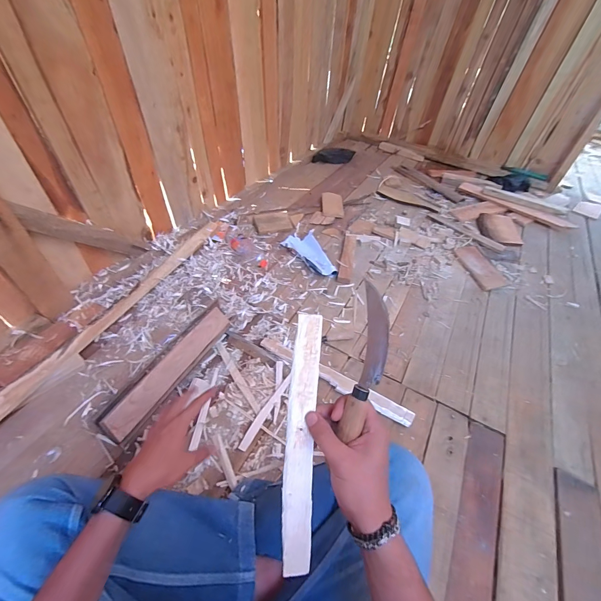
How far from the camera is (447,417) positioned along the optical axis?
81.5 cm

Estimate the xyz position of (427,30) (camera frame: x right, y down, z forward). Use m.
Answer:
(0.714, -1.511, 1.743)

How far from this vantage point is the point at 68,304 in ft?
2.884

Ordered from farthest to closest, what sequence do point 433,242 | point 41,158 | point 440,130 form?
point 440,130 → point 433,242 → point 41,158

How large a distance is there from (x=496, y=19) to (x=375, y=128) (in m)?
0.778

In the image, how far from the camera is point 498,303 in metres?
1.141

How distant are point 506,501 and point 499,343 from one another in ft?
1.615

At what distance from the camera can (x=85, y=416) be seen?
719mm

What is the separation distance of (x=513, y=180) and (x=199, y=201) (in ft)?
5.559

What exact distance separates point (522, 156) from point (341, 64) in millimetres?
1189

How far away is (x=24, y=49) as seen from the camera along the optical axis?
0.642m

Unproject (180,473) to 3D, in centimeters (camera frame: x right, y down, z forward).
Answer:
(-16.0, 23.0, 41.3)

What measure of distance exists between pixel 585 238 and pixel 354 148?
1.374 metres

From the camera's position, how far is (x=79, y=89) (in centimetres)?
75.3

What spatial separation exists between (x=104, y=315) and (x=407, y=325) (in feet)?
2.997

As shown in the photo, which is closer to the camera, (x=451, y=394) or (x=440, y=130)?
(x=451, y=394)

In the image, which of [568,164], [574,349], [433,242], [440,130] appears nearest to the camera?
[574,349]

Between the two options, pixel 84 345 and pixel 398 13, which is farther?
pixel 398 13

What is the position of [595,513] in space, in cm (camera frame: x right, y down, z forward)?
(65.0, 47.0, 68.4)

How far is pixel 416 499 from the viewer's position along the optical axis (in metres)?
0.461

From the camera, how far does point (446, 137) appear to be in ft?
6.400

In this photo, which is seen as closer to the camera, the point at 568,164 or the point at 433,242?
the point at 433,242

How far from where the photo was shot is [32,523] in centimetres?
39.9
